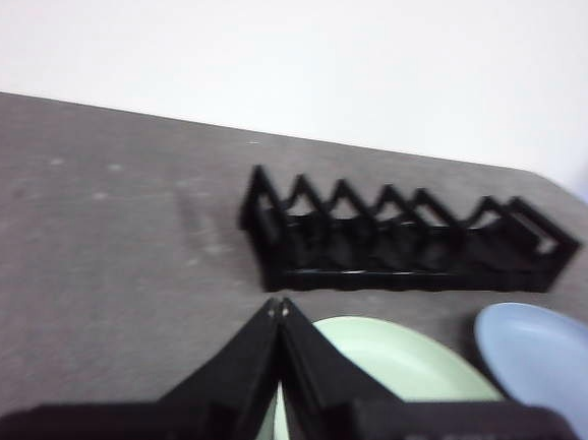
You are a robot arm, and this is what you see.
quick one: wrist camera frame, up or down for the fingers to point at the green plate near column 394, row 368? Go down.
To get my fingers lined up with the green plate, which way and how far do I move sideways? Should be 9.7 centimetres right.
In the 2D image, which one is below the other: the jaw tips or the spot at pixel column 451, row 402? In the 2D image, the spot at pixel column 451, row 402 is below the jaw tips.
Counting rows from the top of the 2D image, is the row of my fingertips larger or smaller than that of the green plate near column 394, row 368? The row number is smaller for the fingertips.
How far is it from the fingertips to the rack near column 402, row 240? Distance is 44.1 centimetres.
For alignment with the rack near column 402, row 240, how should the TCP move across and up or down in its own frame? The gripper should go 14.7 centimetres right and 14.3 centimetres down.
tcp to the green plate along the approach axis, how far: 20.4 centimetres ahead.
